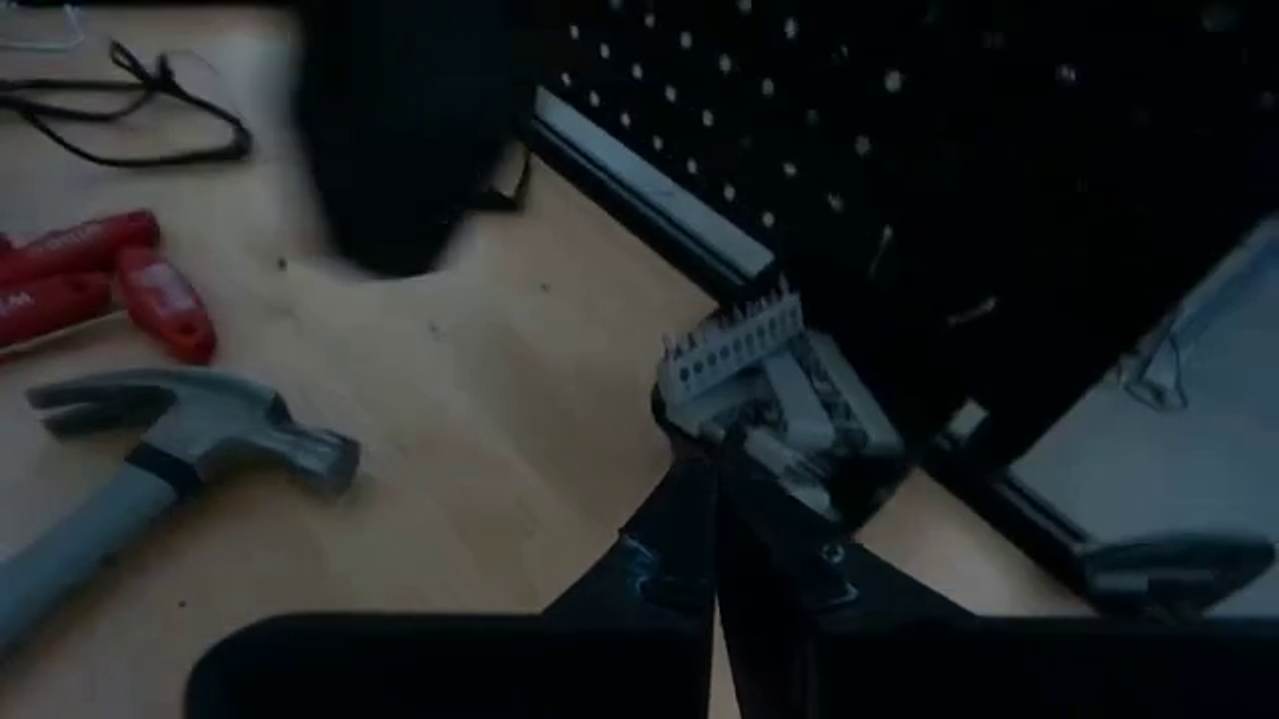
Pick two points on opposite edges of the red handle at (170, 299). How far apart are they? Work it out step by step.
Real size ~ 2.7 cm
Opposite edges: (143, 328), (188, 282)
Size in the image = sqrt((188 - 143)**2 + (328 - 282)**2) = 64 px
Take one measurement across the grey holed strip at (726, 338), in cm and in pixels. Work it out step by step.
Real size ~ 2.4 cm
Opposite edges: (716, 319), (742, 368)
Size in the image = sqrt((742 - 716)**2 + (368 - 319)**2) = 55 px
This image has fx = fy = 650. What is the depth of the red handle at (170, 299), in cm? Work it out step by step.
Depth = focal length * real size / size in the image = 650 * 2.7 / 64 = 27.4 cm
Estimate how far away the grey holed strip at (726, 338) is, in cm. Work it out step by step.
Depth = focal length * real size / size in the image = 650 * 2.4 / 55 = 28.4 cm
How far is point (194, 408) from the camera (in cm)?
24.3
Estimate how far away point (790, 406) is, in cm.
25.0
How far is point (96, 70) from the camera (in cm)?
43.3
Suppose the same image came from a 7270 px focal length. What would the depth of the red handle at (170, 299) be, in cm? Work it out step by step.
Depth = focal length * real size / size in the image = 7270 * 2.7 / 64 = 306.7 cm
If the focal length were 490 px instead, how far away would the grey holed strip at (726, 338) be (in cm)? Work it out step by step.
Depth = focal length * real size / size in the image = 490 * 2.4 / 55 = 21.4 cm
